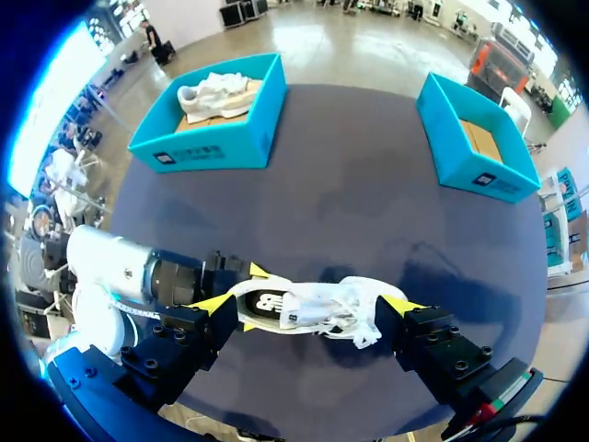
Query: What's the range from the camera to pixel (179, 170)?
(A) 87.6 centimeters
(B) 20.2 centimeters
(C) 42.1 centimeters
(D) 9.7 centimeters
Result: C
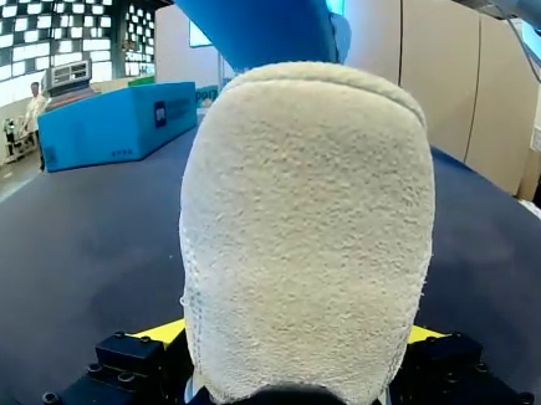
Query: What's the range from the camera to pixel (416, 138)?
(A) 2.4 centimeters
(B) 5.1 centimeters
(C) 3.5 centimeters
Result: B
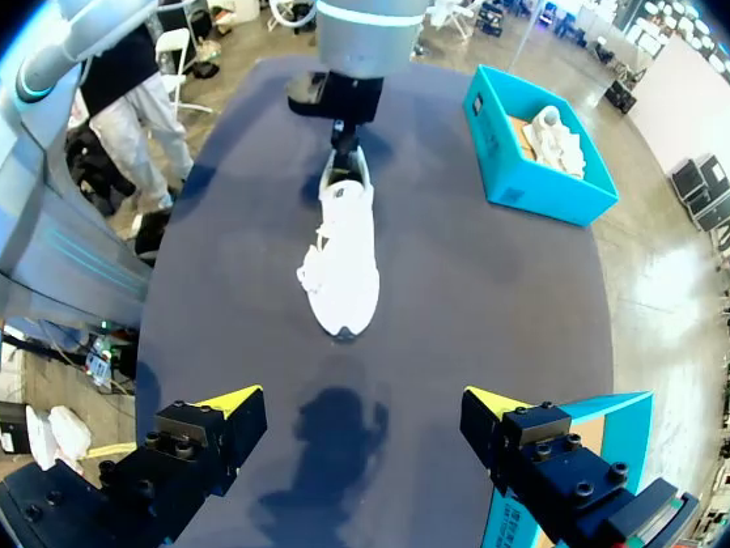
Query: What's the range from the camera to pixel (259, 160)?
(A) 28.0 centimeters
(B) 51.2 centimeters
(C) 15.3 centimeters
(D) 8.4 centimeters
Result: B
